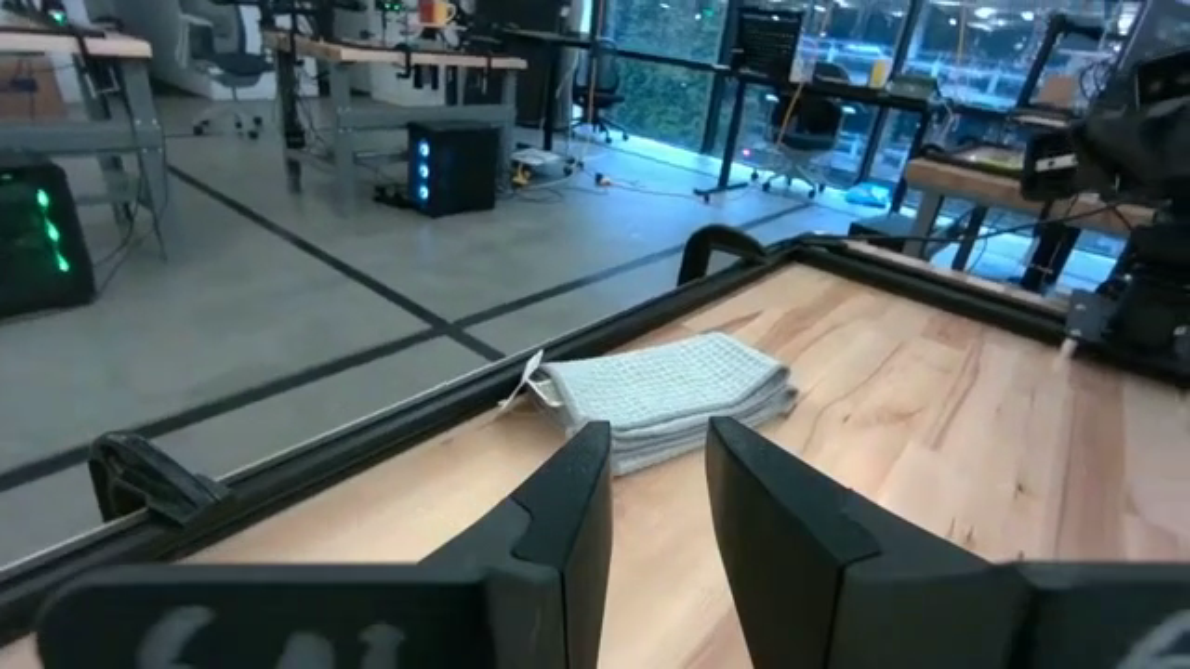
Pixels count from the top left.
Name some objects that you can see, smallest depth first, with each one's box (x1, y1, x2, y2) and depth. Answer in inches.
folded white cloth: [541, 333, 796, 476], 16.1 in
black computer tower: [0, 152, 95, 318], 81.1 in
gray workbench: [0, 11, 169, 251], 86.3 in
gray workbench: [264, 32, 526, 216], 124.8 in
black computer tower: [407, 121, 500, 217], 135.8 in
black monitor: [733, 7, 803, 84], 157.3 in
black office chair: [190, 6, 273, 139], 168.8 in
black office chair: [762, 63, 848, 197], 179.1 in
black office chair: [571, 39, 628, 143], 211.6 in

